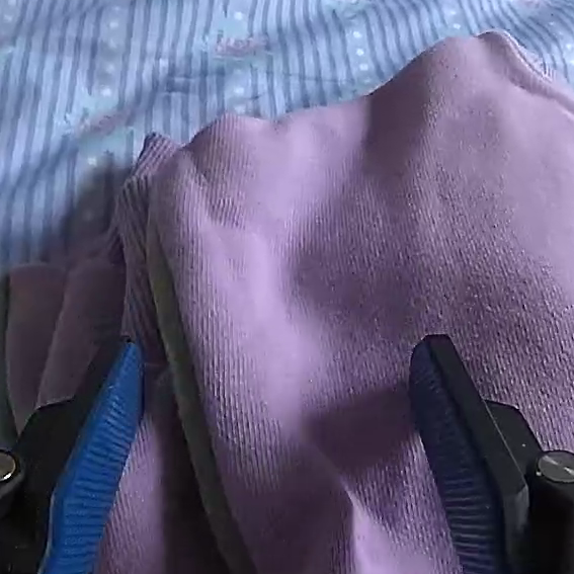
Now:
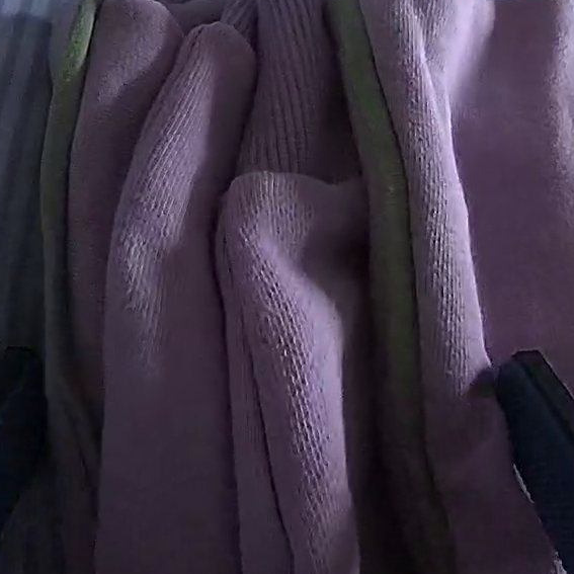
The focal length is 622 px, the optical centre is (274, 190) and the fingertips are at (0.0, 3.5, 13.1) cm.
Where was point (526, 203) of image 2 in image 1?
[391, 313]
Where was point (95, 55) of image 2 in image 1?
[11, 321]
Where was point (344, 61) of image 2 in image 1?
[148, 255]
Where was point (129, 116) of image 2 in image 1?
[31, 356]
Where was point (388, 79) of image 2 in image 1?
[171, 258]
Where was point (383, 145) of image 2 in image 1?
[171, 323]
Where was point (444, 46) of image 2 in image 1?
[240, 197]
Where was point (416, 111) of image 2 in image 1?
[192, 278]
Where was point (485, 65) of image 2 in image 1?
[353, 173]
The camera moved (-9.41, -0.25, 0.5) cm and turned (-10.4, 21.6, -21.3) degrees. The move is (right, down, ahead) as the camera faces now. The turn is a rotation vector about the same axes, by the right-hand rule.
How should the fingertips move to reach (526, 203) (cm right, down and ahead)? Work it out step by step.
In image 1: (391, 313)
Lens distortion: large, but it mostly cancels out here
With the camera's turn undone = (391, 313) rotated by (10.4, -21.6, 21.3) degrees = (127, 191)
Parallax in x = 127 - 526 = -399 px
Pixels from centre = 127 - 274 = -147 px
Depth = (focal length * move right - pixels from centre * move ahead) / parallax = (622 * (-9.41) - (-147) * 0.5) / (-399) = (-5853.02 - (-73.5)) / (-399) = -5779.52 / (-399) = 14.5 cm
Right of the camera: about 6.2 cm
Down from the camera: about 0.3 cm
Offset = (right, down, depth) - fingertips = (6.2, 0.3, 14.5) - (0.0, 3.5, 13.1) = (6.2, -3.2, 1.4) cm
Would closing now pinch that exact spot? no
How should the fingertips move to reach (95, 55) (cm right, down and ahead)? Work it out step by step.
In image 1: (11, 321)
Lens distortion: too large to triangulate
Depth: about 11.4 cm
Right of the camera: about -3.4 cm
Down from the camera: about -2.6 cm
Offset = (right, down, depth) - fingertips = (-3.4, -2.6, 11.4) - (0.0, 3.5, 13.1) = (-3.4, -6.1, -1.7) cm
Would closing now pinch that exact spot? no
